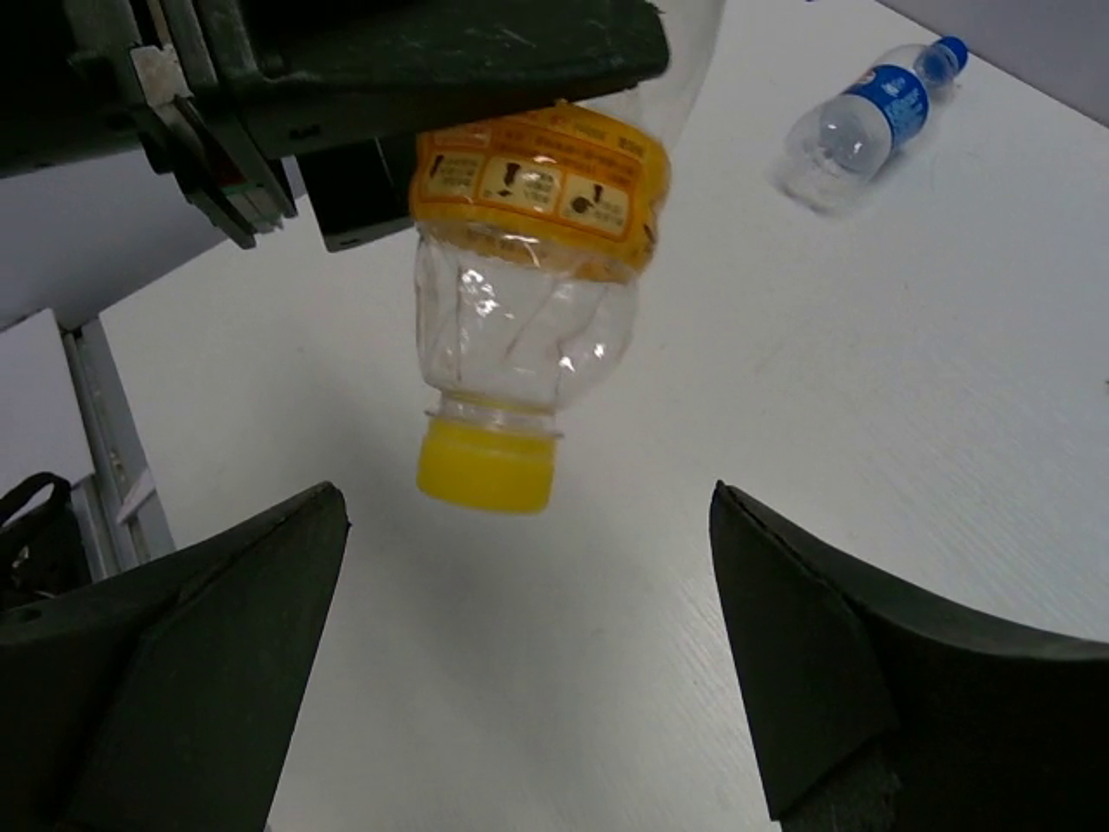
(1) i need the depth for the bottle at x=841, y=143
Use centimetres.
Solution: 45.9 cm
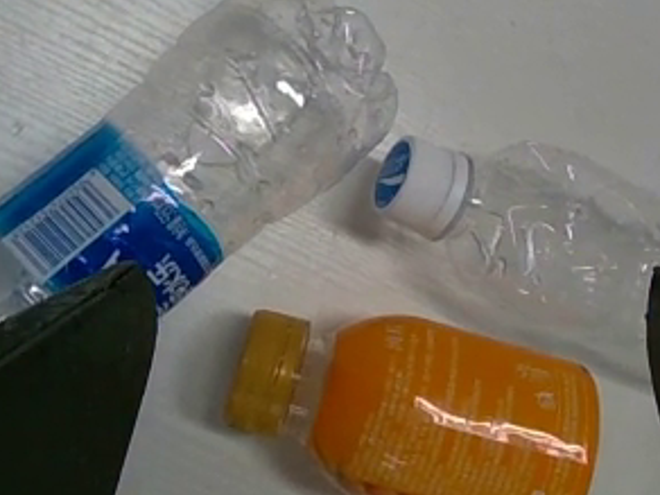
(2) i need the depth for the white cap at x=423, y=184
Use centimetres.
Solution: 29.2 cm
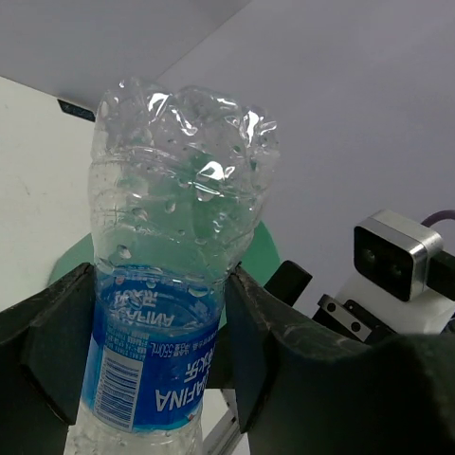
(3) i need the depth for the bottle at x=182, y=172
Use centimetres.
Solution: 12.7 cm
